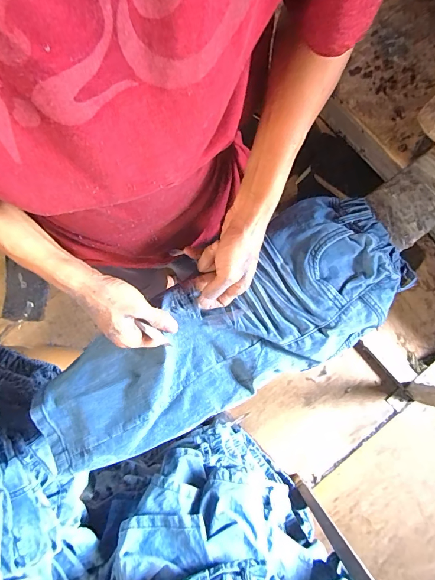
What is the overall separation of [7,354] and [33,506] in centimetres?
32.5

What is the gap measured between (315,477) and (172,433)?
1.058m

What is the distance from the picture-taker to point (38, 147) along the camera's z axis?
26.3cm

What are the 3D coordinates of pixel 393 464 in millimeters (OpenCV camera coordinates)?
(651, 646, 1287)

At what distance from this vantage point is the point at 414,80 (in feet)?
2.001

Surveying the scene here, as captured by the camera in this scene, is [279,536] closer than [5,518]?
No

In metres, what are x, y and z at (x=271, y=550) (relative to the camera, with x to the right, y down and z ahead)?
(0.113, 0.546, 0.728)

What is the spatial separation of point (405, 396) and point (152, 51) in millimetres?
1424

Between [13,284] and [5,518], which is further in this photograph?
[13,284]

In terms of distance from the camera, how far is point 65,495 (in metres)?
0.591

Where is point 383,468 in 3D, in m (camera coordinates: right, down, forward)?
(0.615, 0.661, 1.289)

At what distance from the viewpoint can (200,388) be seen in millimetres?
470

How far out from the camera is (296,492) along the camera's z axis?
1.200m

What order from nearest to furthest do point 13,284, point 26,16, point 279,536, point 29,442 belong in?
1. point 26,16
2. point 29,442
3. point 279,536
4. point 13,284

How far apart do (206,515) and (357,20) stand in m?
0.831

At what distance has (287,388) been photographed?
135.4cm

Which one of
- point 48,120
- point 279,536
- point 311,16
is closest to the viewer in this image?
point 48,120

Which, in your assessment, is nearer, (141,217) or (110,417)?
(141,217)

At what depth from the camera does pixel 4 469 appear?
1.719ft

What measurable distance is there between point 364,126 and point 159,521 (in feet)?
2.810

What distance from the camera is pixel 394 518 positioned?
4.190 feet

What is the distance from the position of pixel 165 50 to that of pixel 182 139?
0.079m

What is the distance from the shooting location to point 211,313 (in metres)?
0.473
